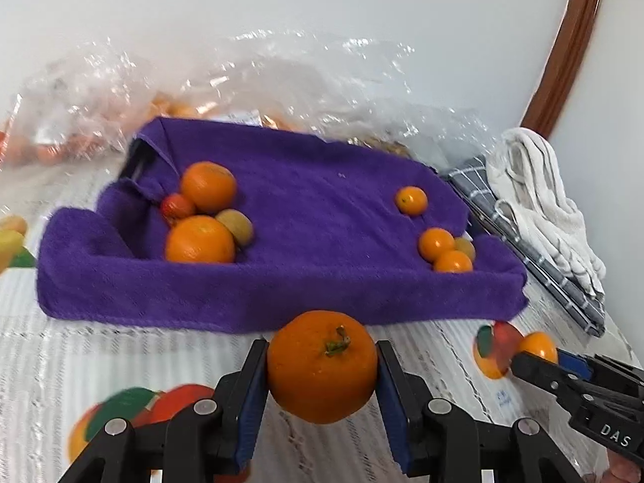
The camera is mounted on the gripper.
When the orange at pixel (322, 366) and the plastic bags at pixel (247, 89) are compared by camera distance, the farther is the plastic bags.
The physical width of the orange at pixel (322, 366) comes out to 3.8 cm.
